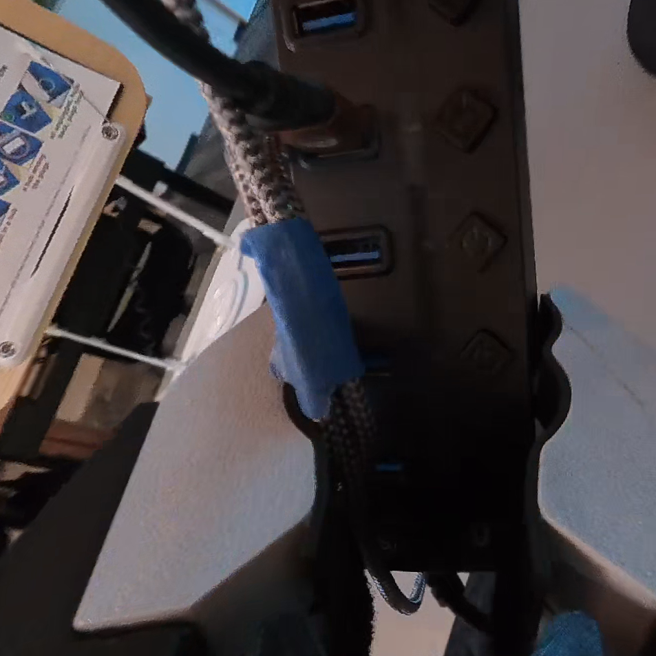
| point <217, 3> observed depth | 193.1 inches. |
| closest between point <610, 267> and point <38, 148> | Point <610, 267>. |
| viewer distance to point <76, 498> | 3.2 inches. |
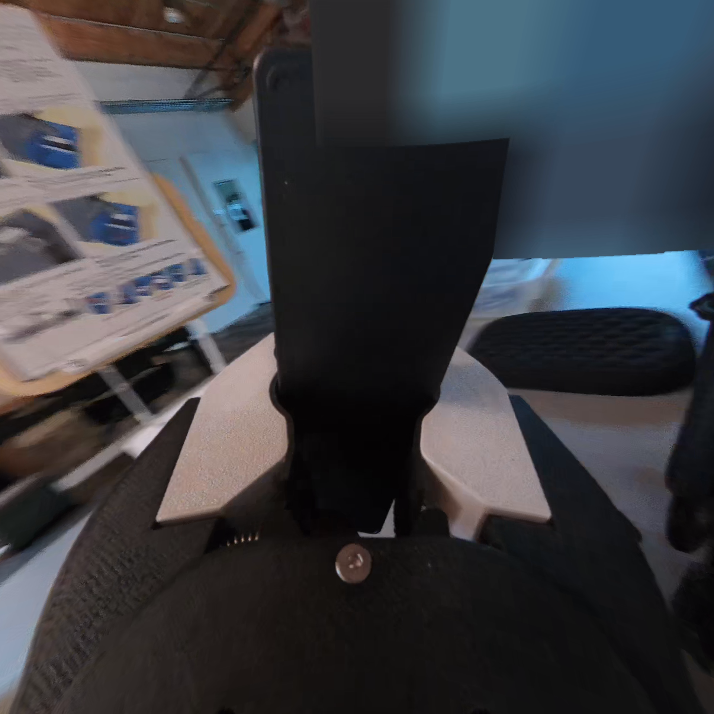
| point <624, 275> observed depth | 15.4 inches. |
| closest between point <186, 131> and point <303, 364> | Point <303, 364>. |
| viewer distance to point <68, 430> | 122.7 inches. |
